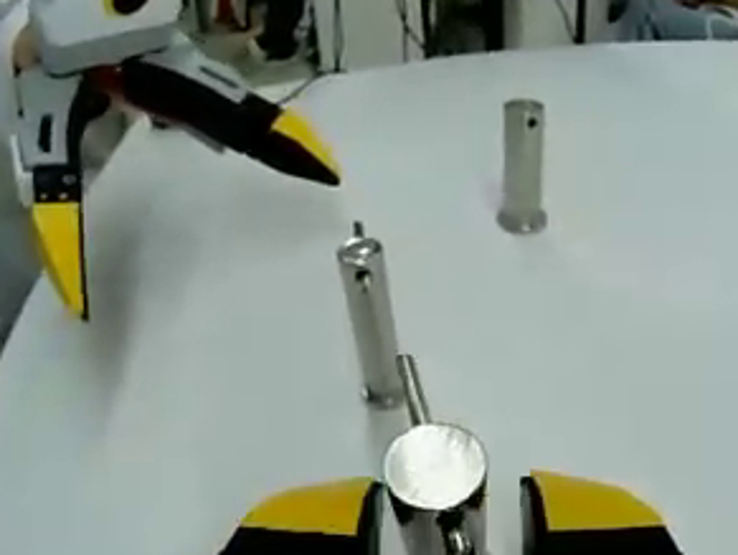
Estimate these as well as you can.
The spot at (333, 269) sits 10.3 inches from the camera.
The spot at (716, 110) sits 14.7 inches from the camera.
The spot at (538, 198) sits 10.2 inches from the camera.
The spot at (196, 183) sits 14.4 inches from the camera.
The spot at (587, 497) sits 3.6 inches from the camera.
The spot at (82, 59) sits 8.7 inches from the camera.
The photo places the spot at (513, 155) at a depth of 9.7 inches.
